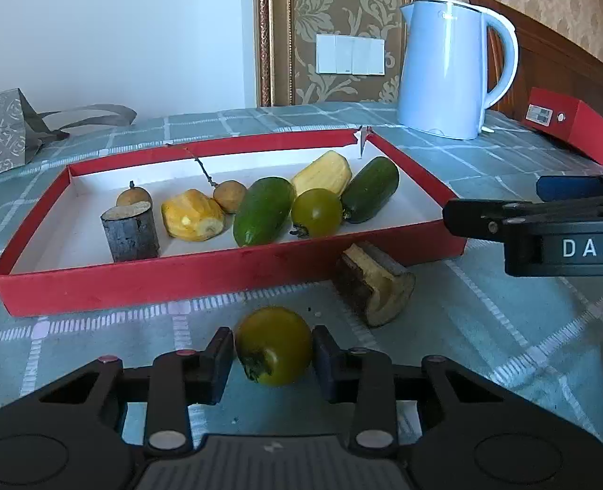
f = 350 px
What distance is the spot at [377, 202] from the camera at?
Close to 26.9 cm.
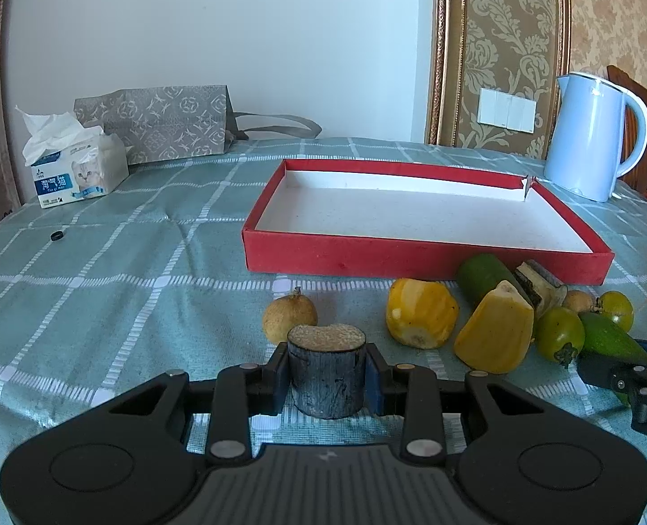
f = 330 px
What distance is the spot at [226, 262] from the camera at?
Close to 25.0 cm.
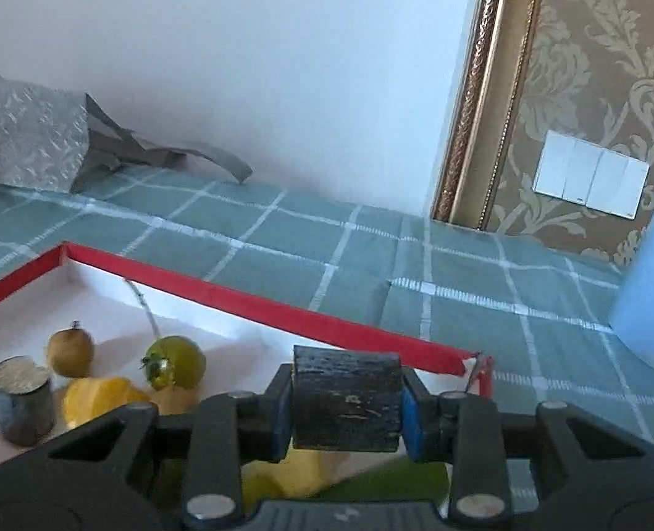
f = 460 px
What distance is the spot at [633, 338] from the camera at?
Close to 35.9 cm.
